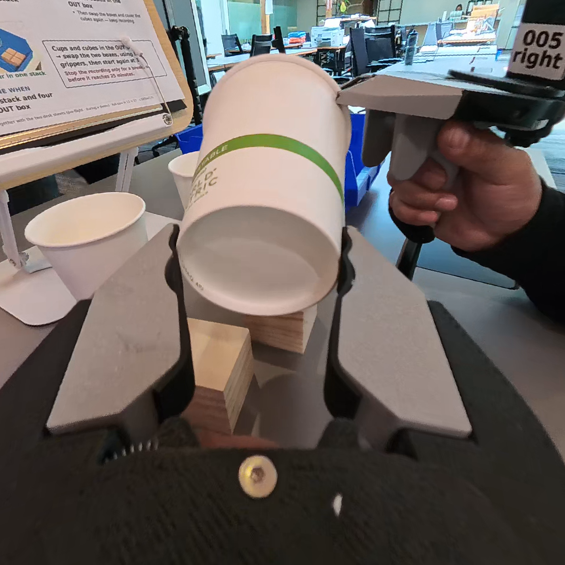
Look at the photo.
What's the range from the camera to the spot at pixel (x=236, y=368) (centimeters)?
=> 21.2 centimeters
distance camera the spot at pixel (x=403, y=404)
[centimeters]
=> 6.8 centimeters
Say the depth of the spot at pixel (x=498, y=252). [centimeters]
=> 27.4 centimeters
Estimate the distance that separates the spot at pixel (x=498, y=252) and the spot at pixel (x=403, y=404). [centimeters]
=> 26.1 centimeters
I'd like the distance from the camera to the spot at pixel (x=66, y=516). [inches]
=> 1.8 inches
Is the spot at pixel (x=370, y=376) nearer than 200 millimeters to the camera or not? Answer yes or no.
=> Yes
